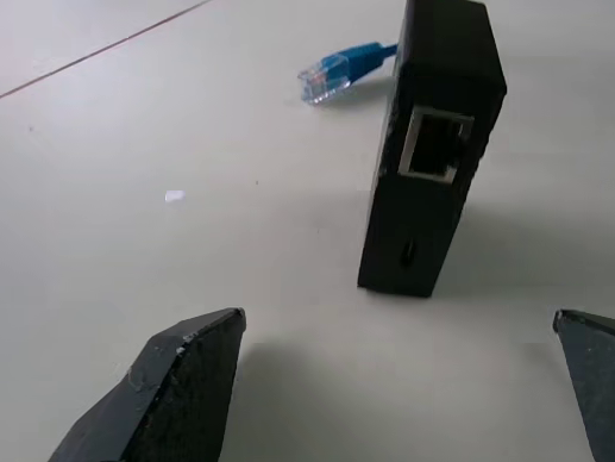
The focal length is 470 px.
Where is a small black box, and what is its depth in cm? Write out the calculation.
Location: (445, 101)
Opposite edges: (383, 138), (481, 156)
Span in pixels = sqrt((481 - 383)^2 + (156 - 138)^2) = 100 px
Physical span: about 1.9 cm
Distance from the camera = focal length * physical span / span in pixels = 470 * 1.9 / 100 = 8.9 cm
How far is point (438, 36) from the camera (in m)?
0.088
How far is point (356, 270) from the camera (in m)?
0.126
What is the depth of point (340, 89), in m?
0.187
